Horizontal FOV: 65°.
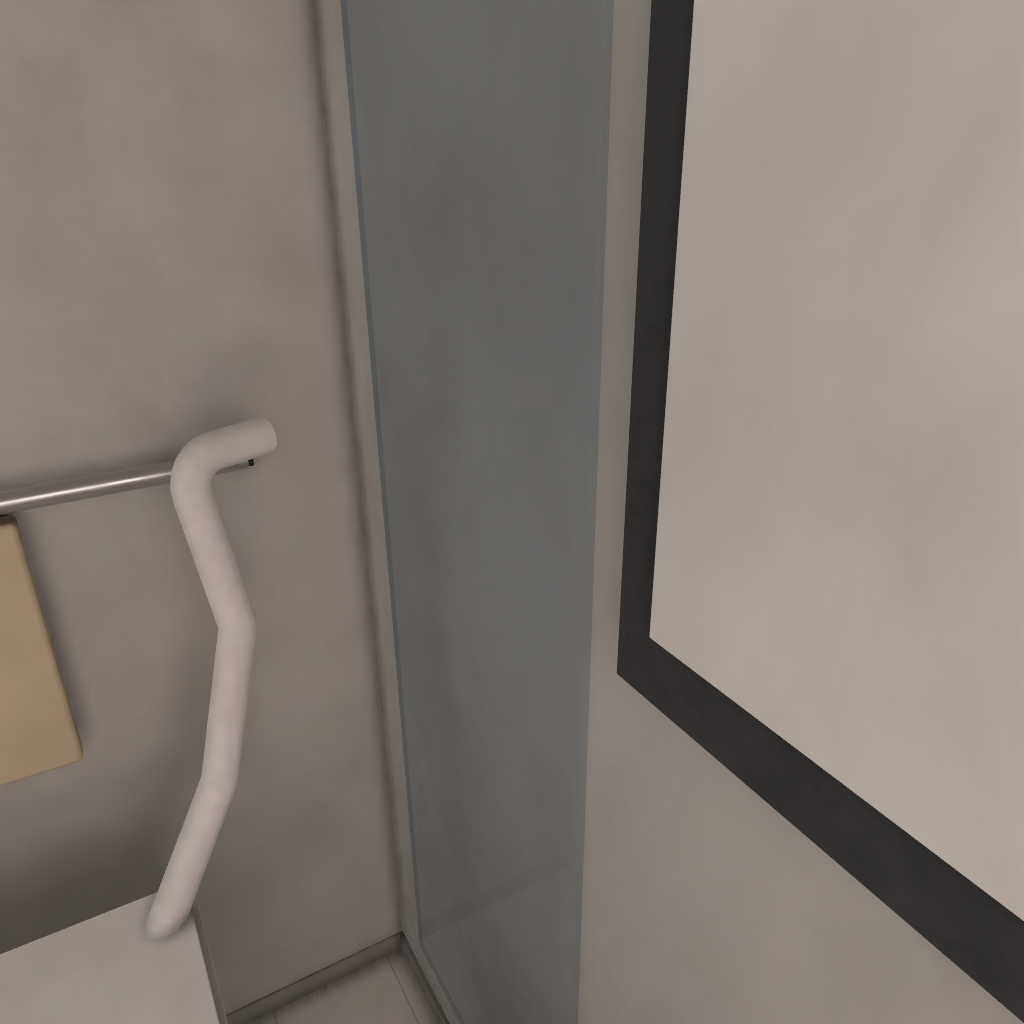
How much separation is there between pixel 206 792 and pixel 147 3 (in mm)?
1164

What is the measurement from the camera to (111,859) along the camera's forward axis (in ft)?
5.36

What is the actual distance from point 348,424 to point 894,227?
4.039 ft

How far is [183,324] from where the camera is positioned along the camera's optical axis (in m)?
1.34

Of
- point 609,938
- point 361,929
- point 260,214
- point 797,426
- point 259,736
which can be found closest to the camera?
point 797,426

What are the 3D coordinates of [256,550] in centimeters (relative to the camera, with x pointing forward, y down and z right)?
(155.1, 7.4, -49.0)

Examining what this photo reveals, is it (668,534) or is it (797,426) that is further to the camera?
(668,534)

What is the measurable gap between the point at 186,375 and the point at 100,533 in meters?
0.31

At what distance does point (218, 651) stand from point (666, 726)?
2.259 feet

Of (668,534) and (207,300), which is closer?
(668,534)

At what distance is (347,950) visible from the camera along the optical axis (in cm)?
206.1

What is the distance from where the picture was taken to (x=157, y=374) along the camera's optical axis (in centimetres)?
135.2

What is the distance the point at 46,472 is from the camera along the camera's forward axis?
4.334 feet

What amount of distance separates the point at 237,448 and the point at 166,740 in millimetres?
756

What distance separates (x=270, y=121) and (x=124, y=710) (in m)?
1.09

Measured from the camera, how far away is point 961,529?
441 millimetres

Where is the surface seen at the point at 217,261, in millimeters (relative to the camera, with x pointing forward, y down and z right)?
(1336, -414, -486)

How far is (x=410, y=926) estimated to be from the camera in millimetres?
2046

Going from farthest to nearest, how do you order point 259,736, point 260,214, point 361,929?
1. point 361,929
2. point 259,736
3. point 260,214

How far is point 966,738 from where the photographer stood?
0.47 meters

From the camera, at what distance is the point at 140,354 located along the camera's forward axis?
1.33m

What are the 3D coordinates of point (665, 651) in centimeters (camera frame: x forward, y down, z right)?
(74.4, 12.8, 14.1)

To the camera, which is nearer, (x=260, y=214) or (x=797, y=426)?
(x=797, y=426)
